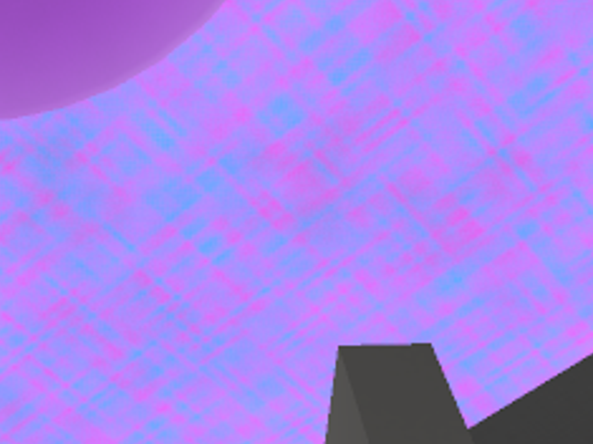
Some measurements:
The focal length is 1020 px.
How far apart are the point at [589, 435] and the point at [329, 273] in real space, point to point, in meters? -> They're about 1.247 meters apart.
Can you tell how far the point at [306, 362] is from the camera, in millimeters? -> Depth: 390 millimeters.
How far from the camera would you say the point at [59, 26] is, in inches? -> Close to 11.2 inches.
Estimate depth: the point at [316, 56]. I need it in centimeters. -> Estimated at 32.0 centimeters.
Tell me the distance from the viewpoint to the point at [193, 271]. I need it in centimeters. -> Estimated at 35.6 centimeters.
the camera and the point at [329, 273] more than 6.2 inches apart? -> yes
